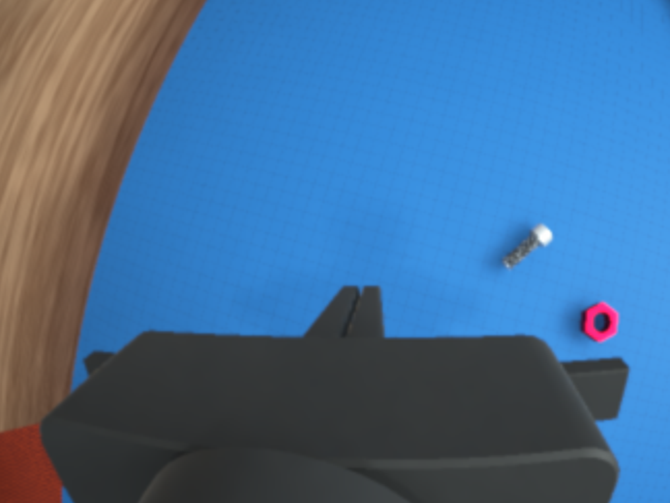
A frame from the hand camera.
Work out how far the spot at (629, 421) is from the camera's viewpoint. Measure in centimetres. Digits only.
22.3
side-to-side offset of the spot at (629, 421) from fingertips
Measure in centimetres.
right by 15.1
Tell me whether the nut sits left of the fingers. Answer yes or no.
No
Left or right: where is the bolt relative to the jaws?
right
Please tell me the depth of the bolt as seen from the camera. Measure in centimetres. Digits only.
23.0
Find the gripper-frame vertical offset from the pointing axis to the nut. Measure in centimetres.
down by 5.0
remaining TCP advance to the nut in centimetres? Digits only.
7.8
